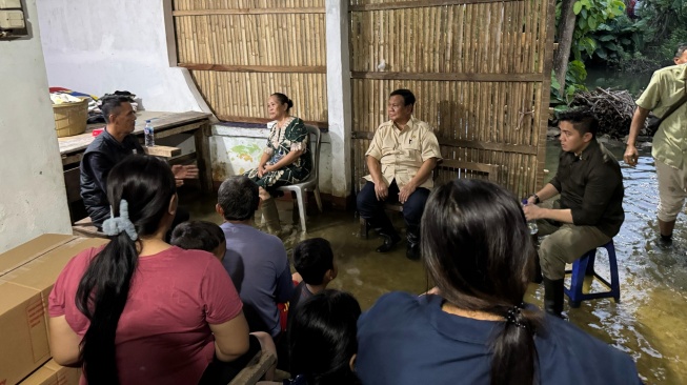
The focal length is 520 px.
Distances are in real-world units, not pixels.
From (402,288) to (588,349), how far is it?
8.86 ft

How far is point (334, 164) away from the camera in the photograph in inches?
201

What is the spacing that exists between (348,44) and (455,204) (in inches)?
157

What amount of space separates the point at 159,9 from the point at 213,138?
1.45 m

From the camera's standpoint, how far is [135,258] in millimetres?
1572

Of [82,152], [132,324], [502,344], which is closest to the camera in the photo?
[502,344]

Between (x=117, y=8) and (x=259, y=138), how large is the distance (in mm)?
2194

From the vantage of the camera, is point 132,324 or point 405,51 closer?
point 132,324

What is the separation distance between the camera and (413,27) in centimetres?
452

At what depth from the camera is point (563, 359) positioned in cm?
104

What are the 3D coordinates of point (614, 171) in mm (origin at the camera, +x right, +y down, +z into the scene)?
(1587, -120, 3033)

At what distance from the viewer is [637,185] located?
5.58m

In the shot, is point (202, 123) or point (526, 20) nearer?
point (526, 20)

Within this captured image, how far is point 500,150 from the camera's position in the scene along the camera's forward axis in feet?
14.6

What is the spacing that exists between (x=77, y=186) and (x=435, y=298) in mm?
4264

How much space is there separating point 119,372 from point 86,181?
2.13m

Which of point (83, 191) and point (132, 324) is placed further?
point (83, 191)

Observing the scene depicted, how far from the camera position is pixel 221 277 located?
1646mm

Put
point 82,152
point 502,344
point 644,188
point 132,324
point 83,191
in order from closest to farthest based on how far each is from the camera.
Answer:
point 502,344 < point 132,324 < point 83,191 < point 82,152 < point 644,188

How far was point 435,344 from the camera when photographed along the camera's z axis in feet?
3.60

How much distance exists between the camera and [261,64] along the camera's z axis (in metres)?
5.28

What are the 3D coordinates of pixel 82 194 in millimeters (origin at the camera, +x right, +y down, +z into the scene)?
(-1752, 11, 3484)

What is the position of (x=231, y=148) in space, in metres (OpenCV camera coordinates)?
(-1.21, -0.47, 5.61)
